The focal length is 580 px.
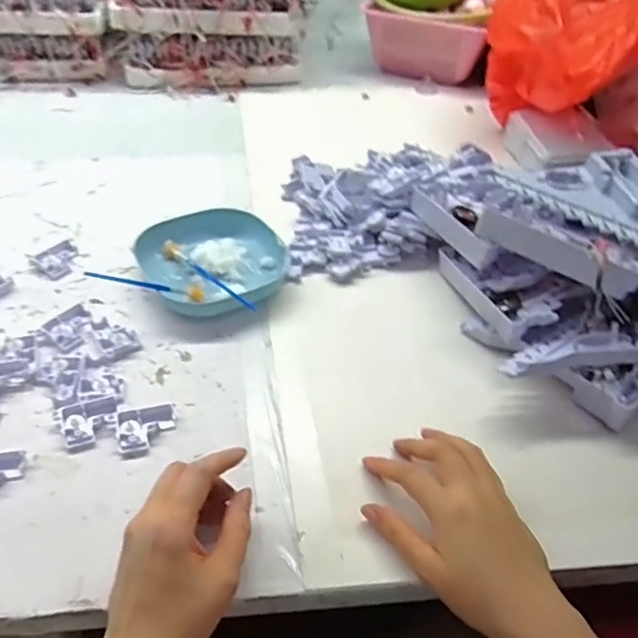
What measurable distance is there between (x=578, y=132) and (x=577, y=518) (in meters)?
0.49

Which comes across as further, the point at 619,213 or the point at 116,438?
the point at 619,213

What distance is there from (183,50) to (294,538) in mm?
772

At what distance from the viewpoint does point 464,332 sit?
55.1 centimetres

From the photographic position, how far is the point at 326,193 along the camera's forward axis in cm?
67.2

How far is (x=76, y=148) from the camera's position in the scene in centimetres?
76.0

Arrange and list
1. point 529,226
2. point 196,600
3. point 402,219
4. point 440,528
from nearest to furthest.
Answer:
point 196,600
point 440,528
point 529,226
point 402,219

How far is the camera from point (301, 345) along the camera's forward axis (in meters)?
0.53

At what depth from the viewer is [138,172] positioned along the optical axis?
729 millimetres

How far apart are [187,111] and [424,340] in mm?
526

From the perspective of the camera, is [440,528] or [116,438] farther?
[116,438]

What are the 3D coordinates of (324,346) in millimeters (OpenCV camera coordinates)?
(3, 27, 535)

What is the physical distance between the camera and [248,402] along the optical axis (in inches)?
18.77

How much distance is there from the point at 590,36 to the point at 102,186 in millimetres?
610

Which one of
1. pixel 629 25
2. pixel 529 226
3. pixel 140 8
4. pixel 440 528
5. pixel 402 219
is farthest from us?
pixel 140 8

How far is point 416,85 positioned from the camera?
948mm

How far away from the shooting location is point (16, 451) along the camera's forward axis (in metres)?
0.41

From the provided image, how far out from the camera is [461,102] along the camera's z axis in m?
0.93

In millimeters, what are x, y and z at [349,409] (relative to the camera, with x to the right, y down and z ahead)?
(24, 77, 487)

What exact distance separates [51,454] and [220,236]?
29.3 centimetres

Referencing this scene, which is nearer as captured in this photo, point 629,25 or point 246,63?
point 629,25

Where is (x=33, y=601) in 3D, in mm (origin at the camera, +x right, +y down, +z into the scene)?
(-181, 179, 340)

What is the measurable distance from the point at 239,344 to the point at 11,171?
419mm
